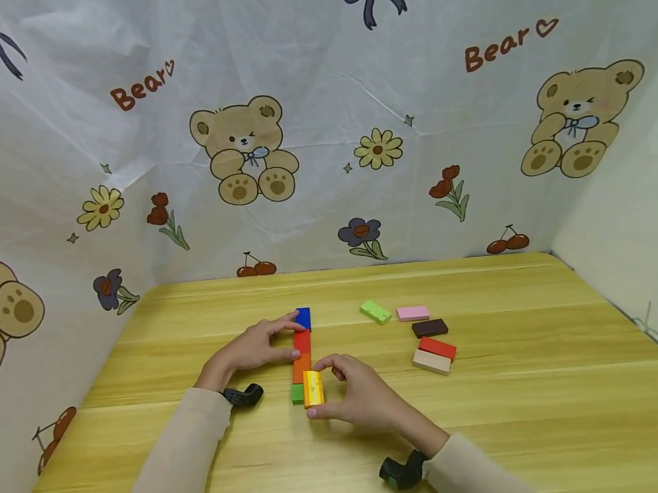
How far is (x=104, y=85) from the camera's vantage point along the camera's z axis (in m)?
0.497

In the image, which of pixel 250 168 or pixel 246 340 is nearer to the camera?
pixel 246 340

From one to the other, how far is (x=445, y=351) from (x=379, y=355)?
0.114m

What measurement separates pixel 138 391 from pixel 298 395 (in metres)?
0.286

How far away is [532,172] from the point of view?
0.681 m

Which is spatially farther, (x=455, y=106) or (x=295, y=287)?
(x=295, y=287)

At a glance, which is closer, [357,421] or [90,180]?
[357,421]

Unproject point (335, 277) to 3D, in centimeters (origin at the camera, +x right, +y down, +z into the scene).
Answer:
(1.4, 8.2, 75.8)

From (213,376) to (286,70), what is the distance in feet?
1.831

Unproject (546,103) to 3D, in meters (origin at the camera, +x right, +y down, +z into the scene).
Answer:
(0.393, -0.288, 0.593)

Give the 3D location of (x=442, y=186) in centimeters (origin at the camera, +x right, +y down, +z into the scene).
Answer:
(23.8, -14.0, 68.1)

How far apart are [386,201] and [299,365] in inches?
15.74

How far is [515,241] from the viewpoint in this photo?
2.611 feet

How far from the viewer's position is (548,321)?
626mm

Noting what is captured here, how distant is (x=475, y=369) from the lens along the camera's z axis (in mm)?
545

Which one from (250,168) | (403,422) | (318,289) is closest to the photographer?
(403,422)

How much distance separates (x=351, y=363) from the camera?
0.473 metres

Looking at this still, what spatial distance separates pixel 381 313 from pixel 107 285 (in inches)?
21.60

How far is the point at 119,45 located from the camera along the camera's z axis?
488mm

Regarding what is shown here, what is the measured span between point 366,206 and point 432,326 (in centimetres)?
29.9

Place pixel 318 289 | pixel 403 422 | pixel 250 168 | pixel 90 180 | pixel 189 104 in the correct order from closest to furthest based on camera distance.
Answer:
pixel 403 422, pixel 90 180, pixel 189 104, pixel 250 168, pixel 318 289

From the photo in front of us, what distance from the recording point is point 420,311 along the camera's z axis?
2.143ft

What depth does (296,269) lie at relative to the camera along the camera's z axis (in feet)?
2.623
